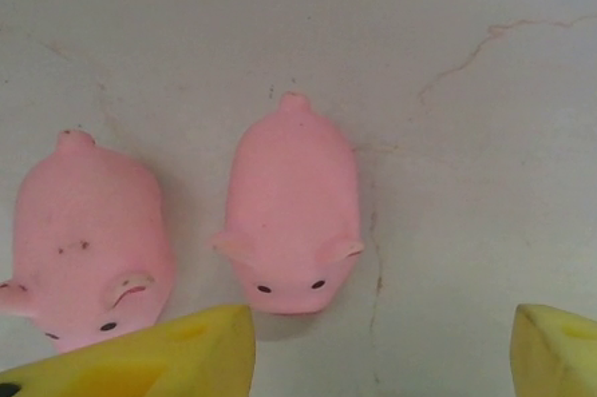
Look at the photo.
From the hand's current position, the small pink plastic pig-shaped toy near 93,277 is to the left.
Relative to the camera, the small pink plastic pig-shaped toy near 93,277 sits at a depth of 10.7 cm.
